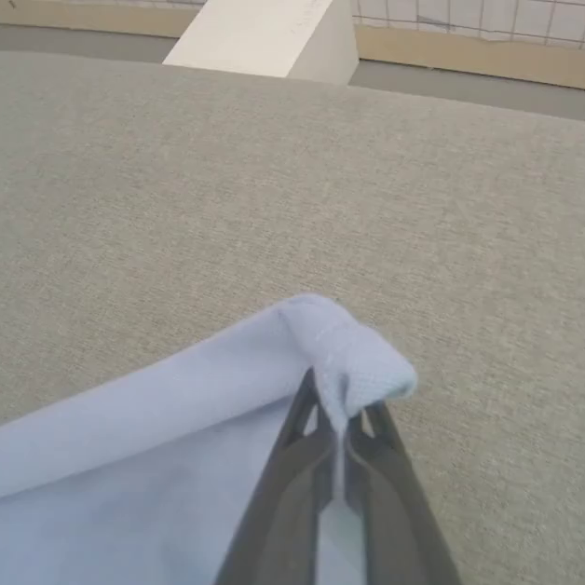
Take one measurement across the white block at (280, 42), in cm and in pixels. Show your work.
Actual span ≈ 29.7 cm
Opposite edges: (176, 42), (356, 42)
Apparent span = 356 - 176 = 180 px
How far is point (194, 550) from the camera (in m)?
0.17
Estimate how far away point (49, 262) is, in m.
0.27
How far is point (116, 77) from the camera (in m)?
0.34
